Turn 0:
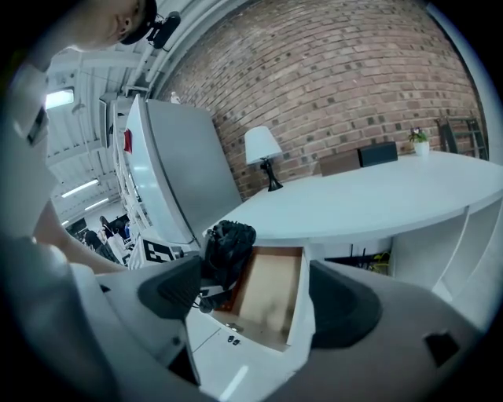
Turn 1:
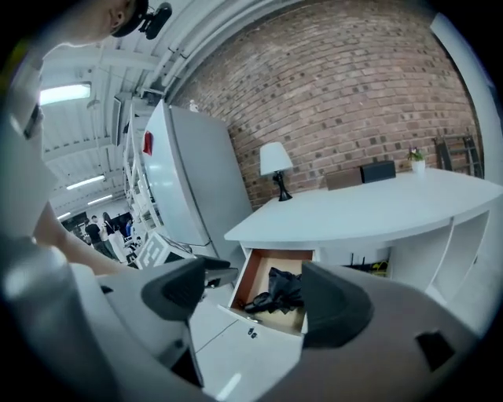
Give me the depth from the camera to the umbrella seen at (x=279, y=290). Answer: around 0.347 m
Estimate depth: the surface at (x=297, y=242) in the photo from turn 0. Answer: around 0.315 m
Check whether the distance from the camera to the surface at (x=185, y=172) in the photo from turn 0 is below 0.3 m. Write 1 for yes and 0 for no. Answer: 0
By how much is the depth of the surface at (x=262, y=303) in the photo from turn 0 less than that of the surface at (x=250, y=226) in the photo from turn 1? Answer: 0.161 m
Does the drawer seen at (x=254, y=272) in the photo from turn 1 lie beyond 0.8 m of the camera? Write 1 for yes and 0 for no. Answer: 0
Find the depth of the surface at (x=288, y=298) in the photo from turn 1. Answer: around 0.341 m
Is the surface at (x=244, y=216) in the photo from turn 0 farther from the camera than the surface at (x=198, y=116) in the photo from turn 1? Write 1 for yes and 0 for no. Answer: 0
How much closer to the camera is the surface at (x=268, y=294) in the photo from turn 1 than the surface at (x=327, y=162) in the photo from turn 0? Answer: 0.151 m
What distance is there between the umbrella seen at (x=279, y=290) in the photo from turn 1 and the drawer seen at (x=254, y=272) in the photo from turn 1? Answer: around 0.195 m
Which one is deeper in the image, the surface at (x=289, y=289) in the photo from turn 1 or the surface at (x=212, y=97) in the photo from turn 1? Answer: the surface at (x=212, y=97) in the photo from turn 1
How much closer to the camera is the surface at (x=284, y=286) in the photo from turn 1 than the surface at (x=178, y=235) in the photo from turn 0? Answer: 0.184 m
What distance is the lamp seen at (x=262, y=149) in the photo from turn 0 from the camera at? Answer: around 0.585 m
